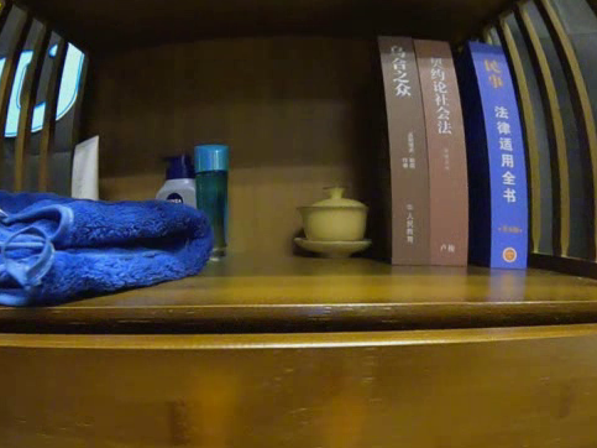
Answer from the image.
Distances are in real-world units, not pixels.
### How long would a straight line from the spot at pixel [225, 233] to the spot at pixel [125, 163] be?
I'd say 186mm.

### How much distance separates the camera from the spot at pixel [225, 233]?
Maybe 434mm.

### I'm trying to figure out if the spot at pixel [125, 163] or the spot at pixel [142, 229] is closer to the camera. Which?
The spot at pixel [142, 229] is closer.

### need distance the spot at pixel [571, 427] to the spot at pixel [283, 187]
My estimate is 421mm.

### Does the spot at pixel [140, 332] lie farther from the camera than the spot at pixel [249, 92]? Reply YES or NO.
NO

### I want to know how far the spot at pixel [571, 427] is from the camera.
Roughly 120mm.

